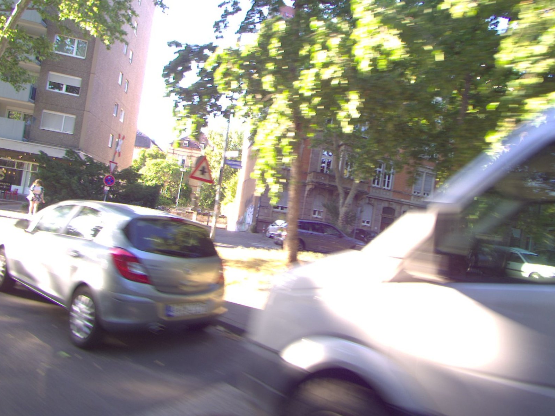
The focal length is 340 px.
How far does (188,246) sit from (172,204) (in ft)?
227

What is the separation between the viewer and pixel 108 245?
142 inches

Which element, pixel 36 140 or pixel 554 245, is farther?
pixel 36 140

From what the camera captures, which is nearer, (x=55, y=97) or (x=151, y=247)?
(x=151, y=247)

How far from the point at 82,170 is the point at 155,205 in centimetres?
507

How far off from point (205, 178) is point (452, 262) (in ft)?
28.6

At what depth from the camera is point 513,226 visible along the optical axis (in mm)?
1414

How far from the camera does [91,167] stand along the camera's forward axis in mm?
20944

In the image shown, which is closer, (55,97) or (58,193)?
(58,193)

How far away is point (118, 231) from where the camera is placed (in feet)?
12.2

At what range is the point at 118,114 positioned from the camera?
32.7 metres

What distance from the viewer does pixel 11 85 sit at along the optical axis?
20.2 metres

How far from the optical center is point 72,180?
1925cm

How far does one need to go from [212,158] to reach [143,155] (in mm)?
20330

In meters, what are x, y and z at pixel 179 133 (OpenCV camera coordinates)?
(-2.13, -1.55, 7.62)

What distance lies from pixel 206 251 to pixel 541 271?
3521mm

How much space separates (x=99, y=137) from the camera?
1136 inches

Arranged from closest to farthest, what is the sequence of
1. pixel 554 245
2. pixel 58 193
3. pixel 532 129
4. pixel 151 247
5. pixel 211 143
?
pixel 554 245, pixel 532 129, pixel 151 247, pixel 58 193, pixel 211 143

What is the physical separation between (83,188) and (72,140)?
28.0 feet

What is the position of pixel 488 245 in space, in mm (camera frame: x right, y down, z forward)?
(964, 167, 1523)

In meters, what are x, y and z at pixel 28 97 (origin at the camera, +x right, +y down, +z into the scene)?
(-17.40, -7.42, 24.85)

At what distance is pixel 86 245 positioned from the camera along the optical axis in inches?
148

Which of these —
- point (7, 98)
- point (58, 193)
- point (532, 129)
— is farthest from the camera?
point (7, 98)
